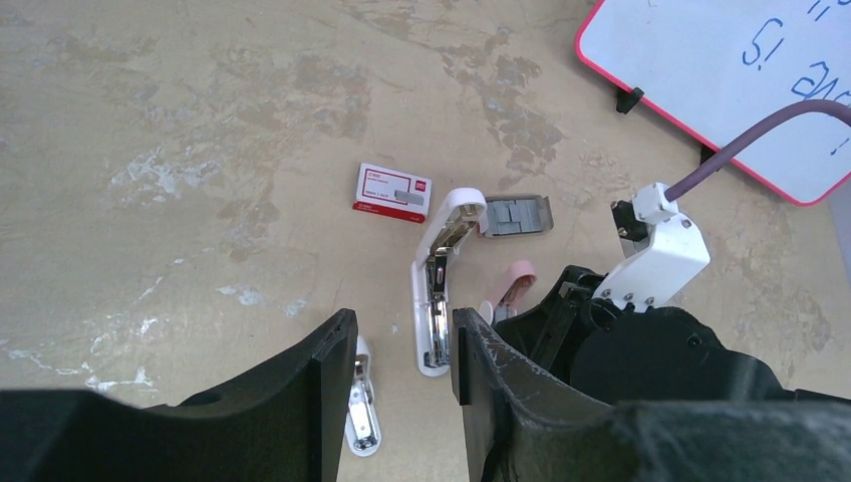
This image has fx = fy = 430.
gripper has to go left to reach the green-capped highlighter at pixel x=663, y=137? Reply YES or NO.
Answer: This photo doesn't show any green-capped highlighter.
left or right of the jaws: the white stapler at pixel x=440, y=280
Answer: Should be right.
